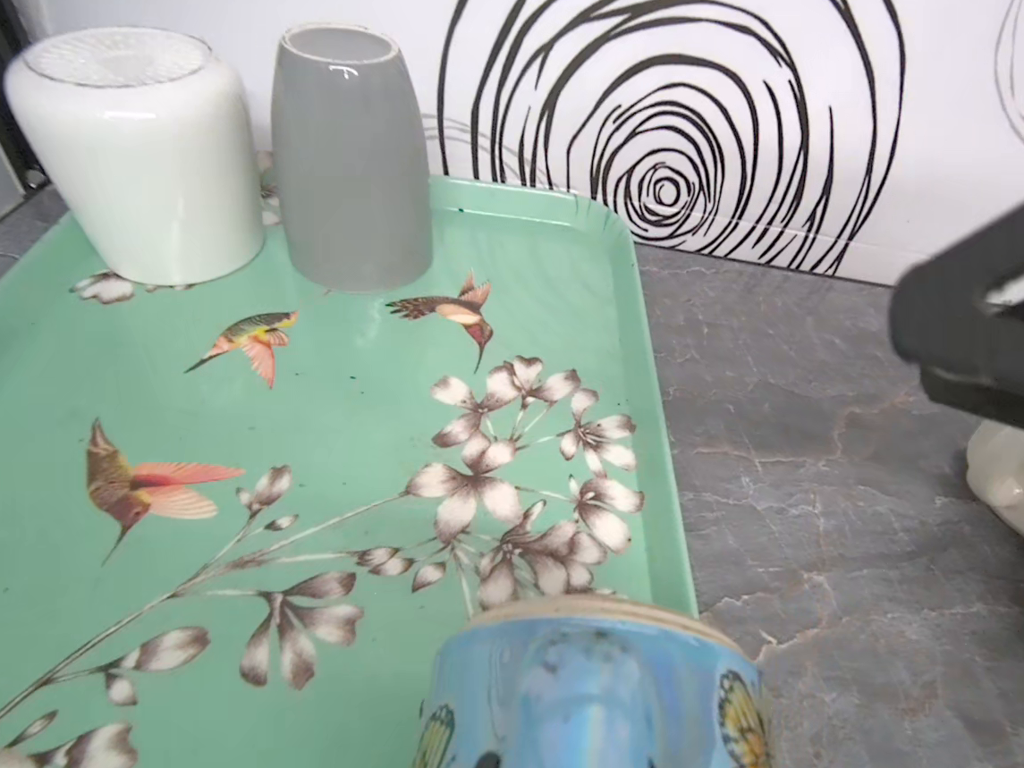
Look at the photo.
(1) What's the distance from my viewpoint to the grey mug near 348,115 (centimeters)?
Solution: about 27.7 centimetres
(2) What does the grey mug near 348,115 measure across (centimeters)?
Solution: about 7.3 centimetres
